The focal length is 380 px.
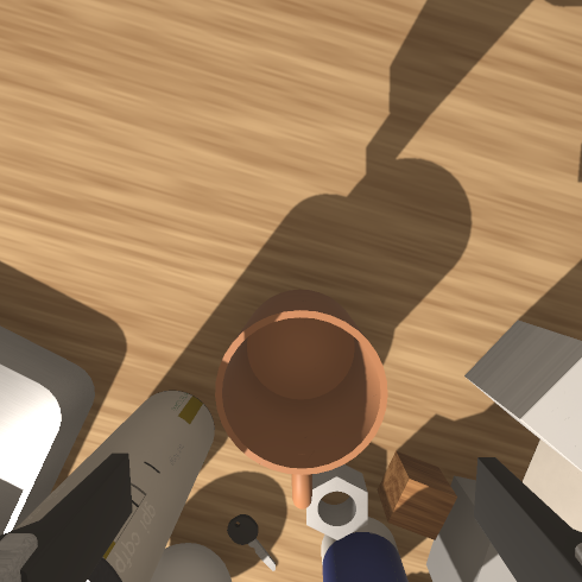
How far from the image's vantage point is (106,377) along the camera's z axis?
24.6 centimetres

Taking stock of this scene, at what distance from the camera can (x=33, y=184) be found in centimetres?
23.3

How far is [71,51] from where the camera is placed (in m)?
0.22

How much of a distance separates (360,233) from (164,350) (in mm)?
146

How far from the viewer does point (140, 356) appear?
244 millimetres

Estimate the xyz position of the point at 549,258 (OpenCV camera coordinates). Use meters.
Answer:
(0.158, -0.020, 0.231)

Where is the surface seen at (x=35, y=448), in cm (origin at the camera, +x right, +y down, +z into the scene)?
(-17.3, 10.7, 24.9)

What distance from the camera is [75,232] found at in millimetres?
236

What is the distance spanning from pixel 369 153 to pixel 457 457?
204mm

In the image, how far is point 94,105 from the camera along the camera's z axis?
227 mm

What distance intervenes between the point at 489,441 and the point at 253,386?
16.1cm

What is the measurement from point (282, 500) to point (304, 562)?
0.165 feet

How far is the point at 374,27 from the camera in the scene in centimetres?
21.9

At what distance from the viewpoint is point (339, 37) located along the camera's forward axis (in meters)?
0.22

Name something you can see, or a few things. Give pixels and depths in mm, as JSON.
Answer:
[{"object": "block", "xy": [416, 495], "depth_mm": 217}, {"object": "nut", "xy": [343, 512], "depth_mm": 242}, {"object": "key", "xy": [248, 537], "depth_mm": 253}, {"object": "mug", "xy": [301, 388], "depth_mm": 239}, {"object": "can", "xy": [158, 500], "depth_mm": 154}]
